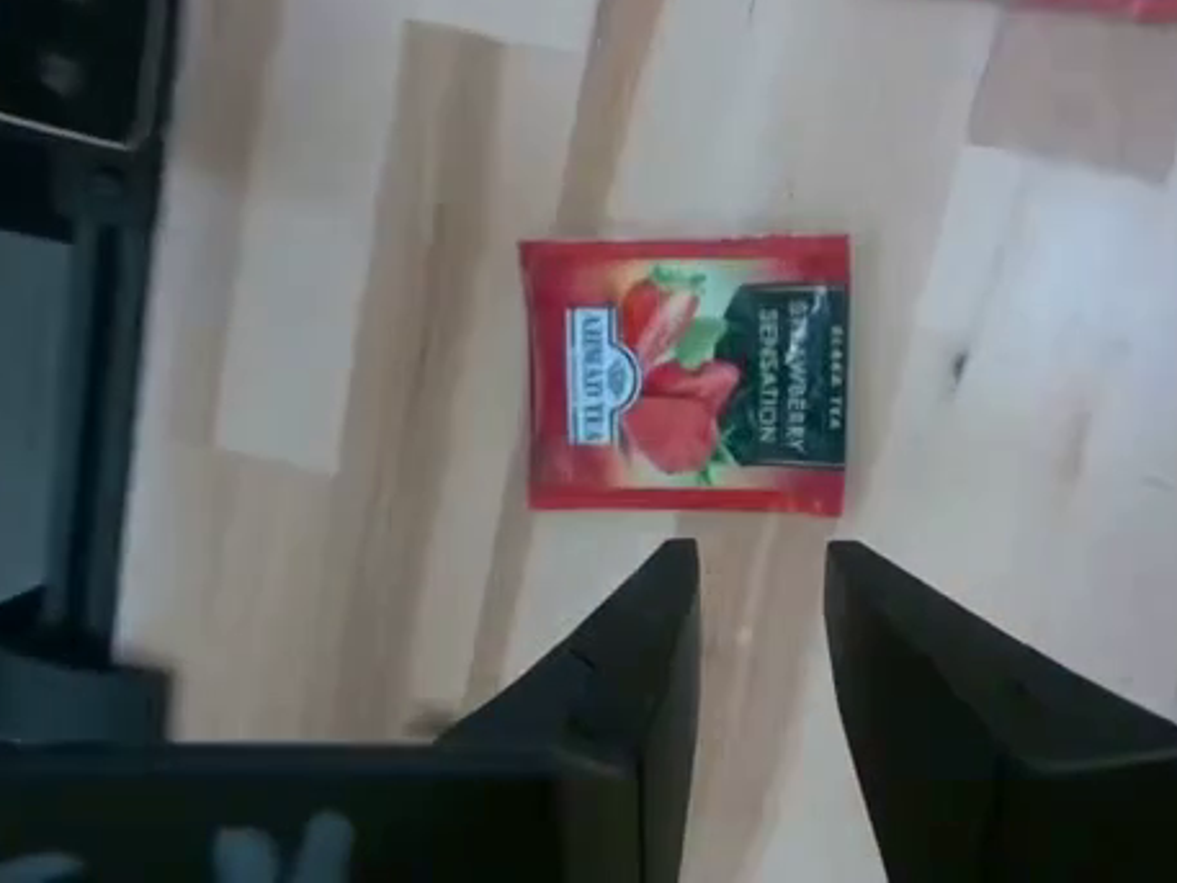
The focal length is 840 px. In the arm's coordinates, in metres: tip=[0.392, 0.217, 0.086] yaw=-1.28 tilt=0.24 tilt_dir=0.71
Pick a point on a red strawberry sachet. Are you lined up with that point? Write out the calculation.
Red strawberry sachet: at (688, 377)
Spot straight below the gripper: (764, 449)
Gap right in the picture ~ -0.018 m
Gap up in the picture ~ 0.017 m
Picture right, in the arm's axes = (cos(yaw), sin(yaw)) = (cos(-1.28), sin(-1.28)) = (0.287, -0.958)
Picture up, in the arm's axes = (-sin(yaw), cos(yaw)) = (0.958, 0.287)
Move = gap right * picture right + gap up * picture up = -0.018 * (0.287, -0.958) + 0.017 * (0.958, 0.287) = (0.011, 0.022) m
Goal = tip + move = (0.392, 0.217) + (0.011, 0.022) = (0.403, 0.239) m
Distance to move = sqrt(0.011**2 + 0.022**2) = 0.025 m
Lined up (within 0.02 m)? 0.025 >= 0.02, so no
